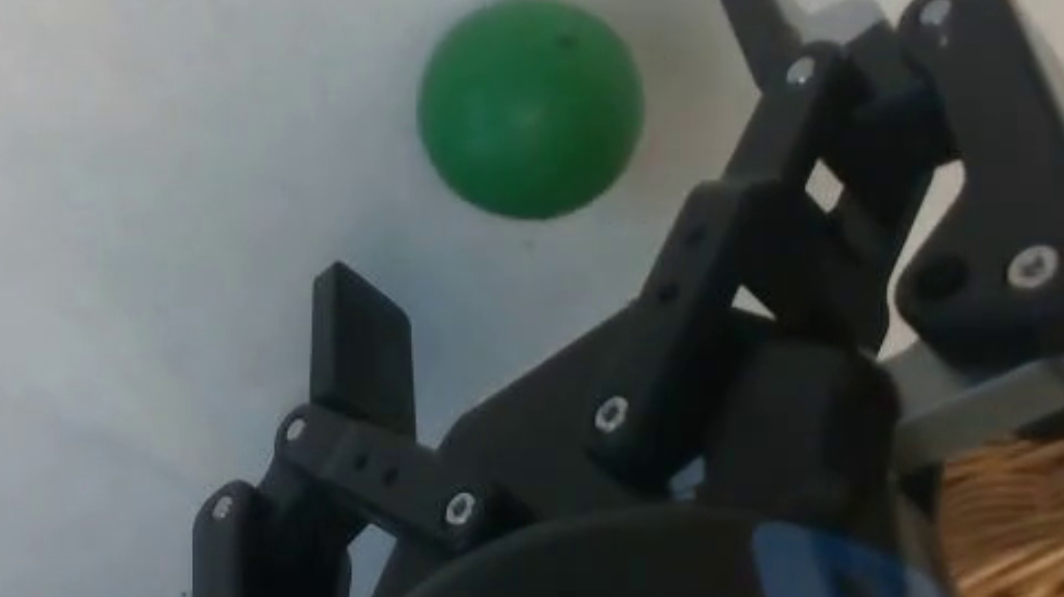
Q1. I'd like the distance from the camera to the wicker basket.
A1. 11.7 inches

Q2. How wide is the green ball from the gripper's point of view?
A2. 1.6 inches

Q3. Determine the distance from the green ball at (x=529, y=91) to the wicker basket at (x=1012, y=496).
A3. 5.8 inches

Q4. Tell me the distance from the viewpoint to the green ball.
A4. 9.6 inches

